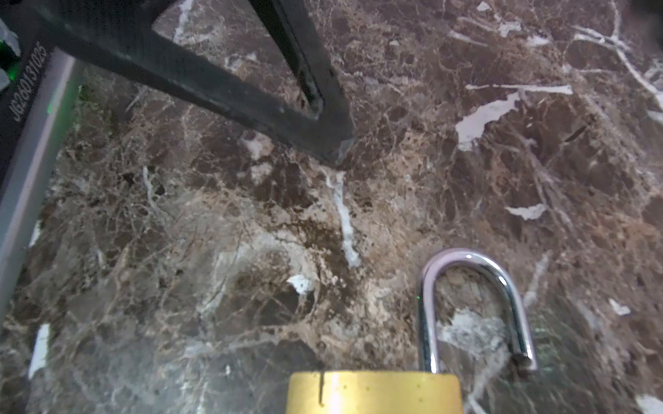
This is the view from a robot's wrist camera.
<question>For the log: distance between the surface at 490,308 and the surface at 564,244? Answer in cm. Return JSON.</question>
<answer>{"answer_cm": 4.3}</answer>
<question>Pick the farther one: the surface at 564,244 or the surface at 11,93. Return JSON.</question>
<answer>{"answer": "surface at 11,93"}</answer>
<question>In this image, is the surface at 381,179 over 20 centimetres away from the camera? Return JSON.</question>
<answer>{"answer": false}</answer>
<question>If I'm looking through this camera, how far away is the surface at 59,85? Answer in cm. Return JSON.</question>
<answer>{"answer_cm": 18.4}</answer>
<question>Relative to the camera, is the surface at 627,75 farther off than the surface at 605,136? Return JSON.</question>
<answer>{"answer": true}</answer>
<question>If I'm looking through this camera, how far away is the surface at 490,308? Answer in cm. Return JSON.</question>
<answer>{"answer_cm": 11.6}</answer>
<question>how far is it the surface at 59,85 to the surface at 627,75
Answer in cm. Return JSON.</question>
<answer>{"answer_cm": 28.2}</answer>
